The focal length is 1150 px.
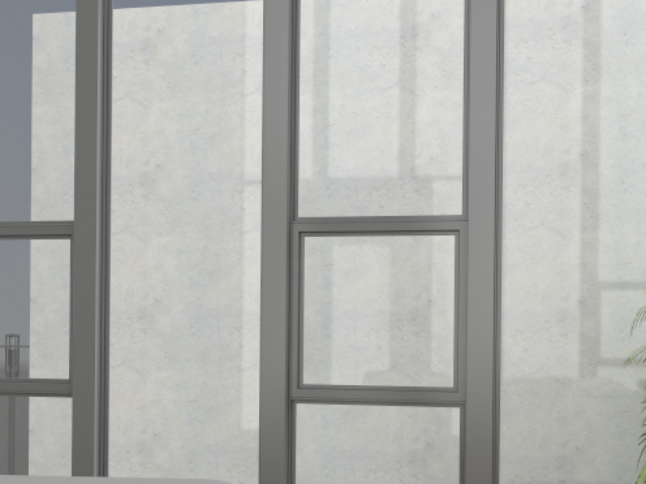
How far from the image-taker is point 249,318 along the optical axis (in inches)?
211

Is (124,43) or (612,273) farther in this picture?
(124,43)

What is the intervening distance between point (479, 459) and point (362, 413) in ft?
1.86

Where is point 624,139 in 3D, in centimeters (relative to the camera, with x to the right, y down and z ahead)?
(129, -43, 517)

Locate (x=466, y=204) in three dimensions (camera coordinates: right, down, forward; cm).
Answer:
(63, -16, 522)

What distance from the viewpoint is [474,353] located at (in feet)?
16.7

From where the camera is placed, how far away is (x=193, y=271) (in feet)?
17.8

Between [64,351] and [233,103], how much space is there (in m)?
1.44

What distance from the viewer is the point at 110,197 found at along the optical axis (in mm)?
5511

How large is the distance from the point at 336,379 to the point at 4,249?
69.2 inches

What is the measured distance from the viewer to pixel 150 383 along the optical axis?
541 centimetres

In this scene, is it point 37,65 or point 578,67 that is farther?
point 37,65

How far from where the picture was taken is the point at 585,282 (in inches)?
203

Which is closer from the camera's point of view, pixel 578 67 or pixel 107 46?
pixel 578 67

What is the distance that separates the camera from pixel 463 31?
532 cm

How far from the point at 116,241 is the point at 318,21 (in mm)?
1392

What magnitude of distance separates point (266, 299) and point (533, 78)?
1524mm

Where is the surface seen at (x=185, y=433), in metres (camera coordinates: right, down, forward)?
(-0.65, 0.91, 5.37)

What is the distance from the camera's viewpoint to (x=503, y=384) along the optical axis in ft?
17.0

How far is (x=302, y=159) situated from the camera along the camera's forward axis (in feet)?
17.7

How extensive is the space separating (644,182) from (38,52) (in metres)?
2.88
